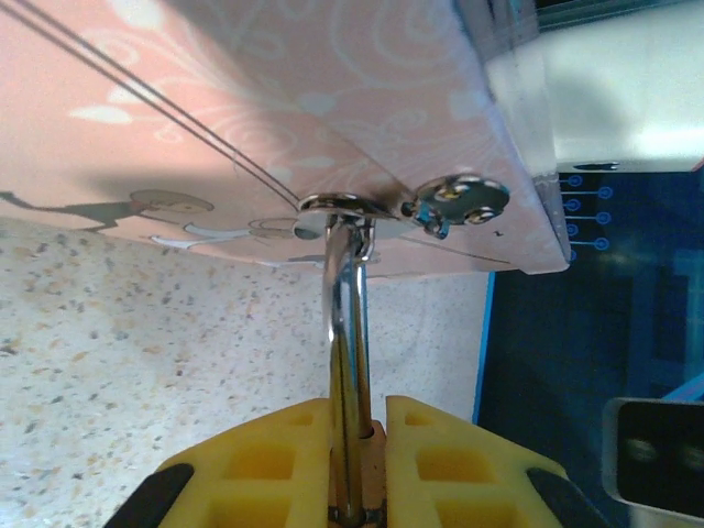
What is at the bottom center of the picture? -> A yellow two-fingered gripper.
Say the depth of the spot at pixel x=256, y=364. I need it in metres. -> 0.186 metres
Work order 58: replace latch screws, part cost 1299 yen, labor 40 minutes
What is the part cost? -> The part cost is 1299 yen.
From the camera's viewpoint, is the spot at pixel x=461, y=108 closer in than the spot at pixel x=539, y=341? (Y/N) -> Y
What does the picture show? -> A yellow gripper holds a shiny metal handle or latch on a pink patterned box, which rests on a speckled surface.
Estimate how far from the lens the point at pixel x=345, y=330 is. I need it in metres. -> 0.062 metres
